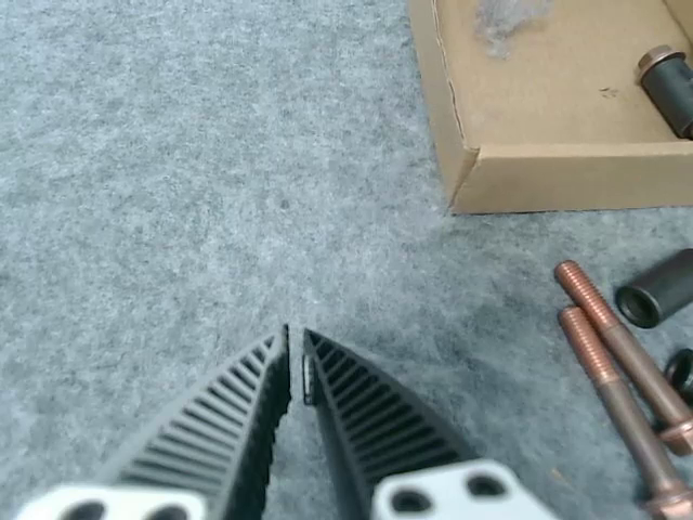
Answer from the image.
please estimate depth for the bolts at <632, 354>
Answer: ~0.164 meters
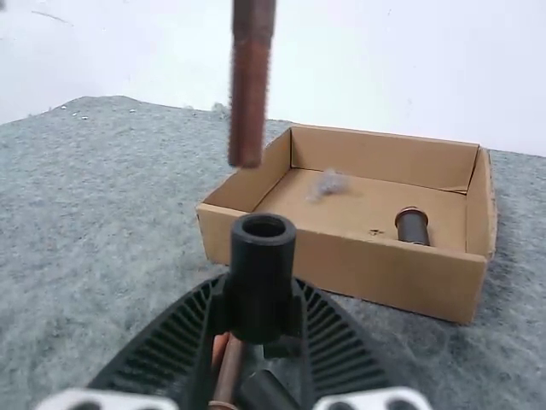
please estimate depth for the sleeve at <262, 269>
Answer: ~0.107 meters
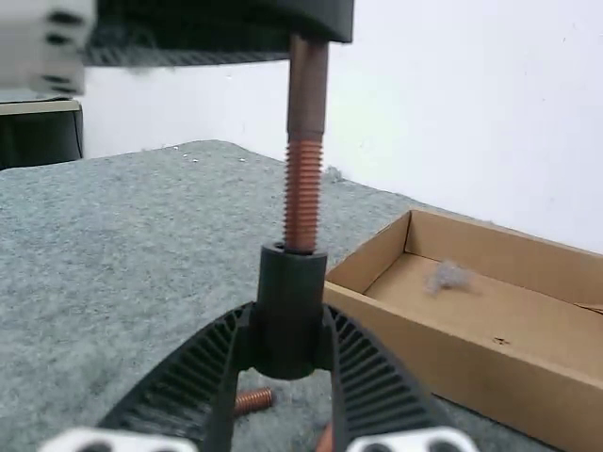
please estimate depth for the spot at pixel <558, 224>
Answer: ~0.395 meters
